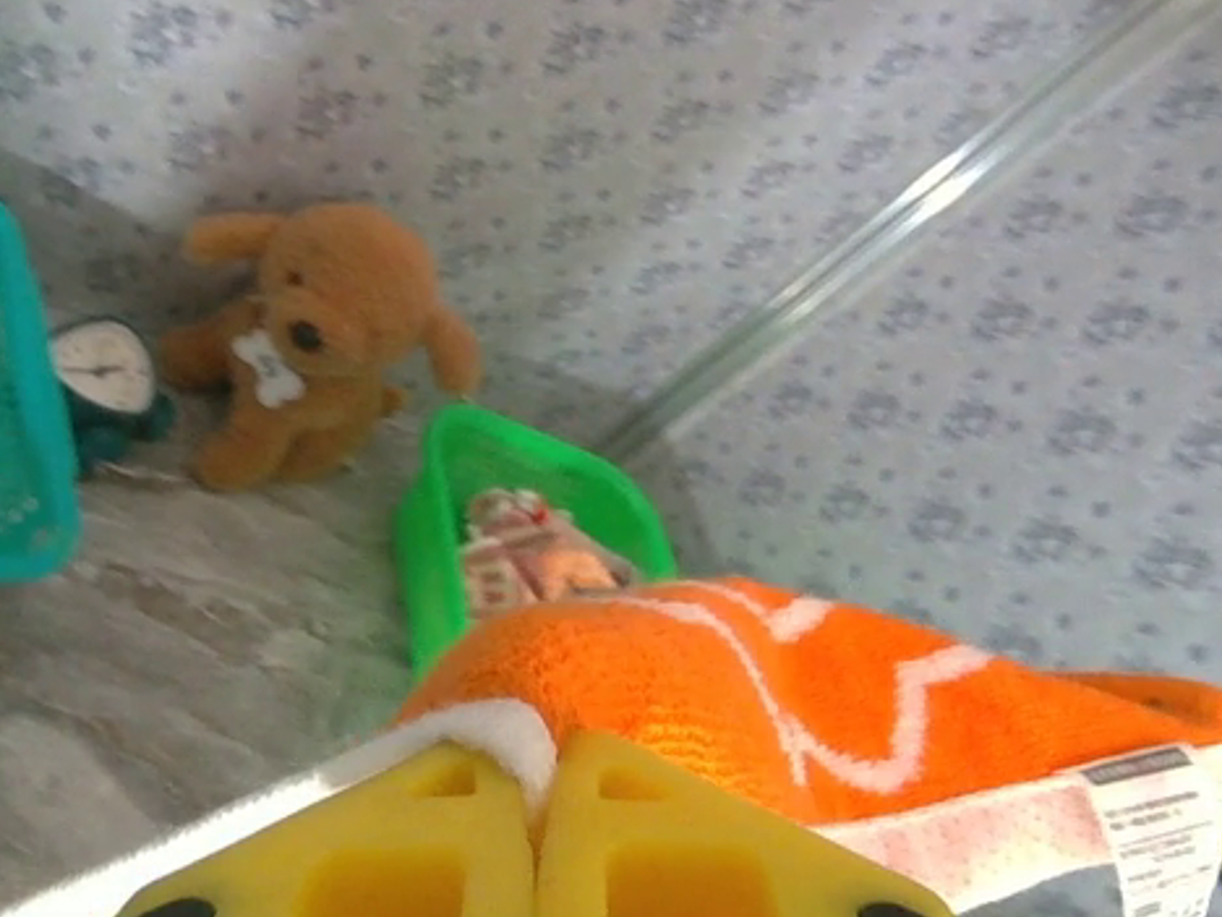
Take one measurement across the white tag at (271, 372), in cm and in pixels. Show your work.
True size: about 5.4 cm
Opposite edges: (252, 333), (287, 403)
Size in the image = sqrt((287 - 252)^2 + (403 - 333)^2) = 78 px
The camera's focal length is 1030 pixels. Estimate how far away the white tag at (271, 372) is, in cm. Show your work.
Distance = focal length * true size / size in the image = 1030 * 5.4 / 78 = 71.3 cm
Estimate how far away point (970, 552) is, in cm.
81.2
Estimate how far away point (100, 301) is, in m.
0.766
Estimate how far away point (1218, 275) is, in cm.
72.8
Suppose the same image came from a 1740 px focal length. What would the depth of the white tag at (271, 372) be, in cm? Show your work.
Distance = focal length * true size / size in the image = 1740 * 5.4 / 78 = 120.5 cm
